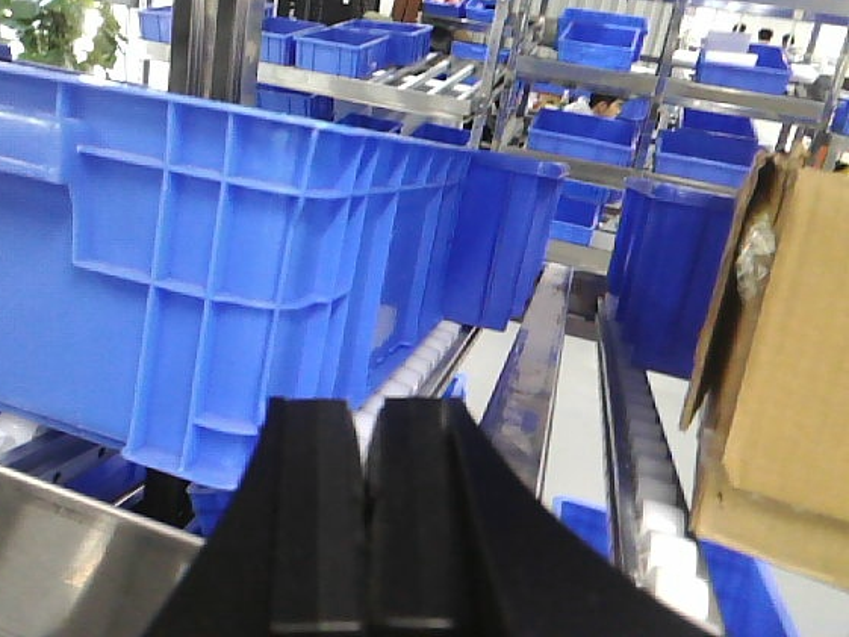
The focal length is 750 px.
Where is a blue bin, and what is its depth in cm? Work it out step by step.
Position in the image: (672, 235)
Edges: (644, 368), (682, 189)
Apparent size = sqrt((682 - 644)^2 + (368 - 189)^2) = 183 px
Actual size: about 16.8 cm
Distance from the camera = focal length * actual size / apparent size = 750 * 16.8 / 183 = 68.9 cm
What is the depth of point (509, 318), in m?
0.728
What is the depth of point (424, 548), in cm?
8.3
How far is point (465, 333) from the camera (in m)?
0.732
